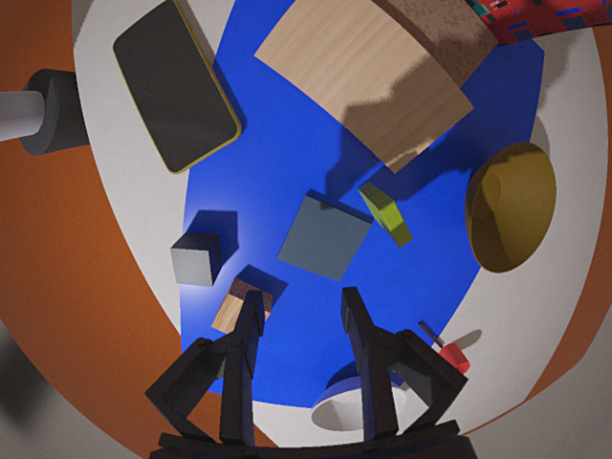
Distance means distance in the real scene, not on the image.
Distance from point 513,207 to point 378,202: 15.9 cm
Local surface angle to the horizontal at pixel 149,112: 0 deg
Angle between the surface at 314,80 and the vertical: 67 deg
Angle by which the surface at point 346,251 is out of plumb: 90 deg
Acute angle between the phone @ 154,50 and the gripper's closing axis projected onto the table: 66 deg
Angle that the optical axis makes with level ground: 68 deg
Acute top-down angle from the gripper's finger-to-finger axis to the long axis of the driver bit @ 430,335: 48 deg
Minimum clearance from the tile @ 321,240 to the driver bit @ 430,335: 11.6 cm
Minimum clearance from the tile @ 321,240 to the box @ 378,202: 0.5 cm
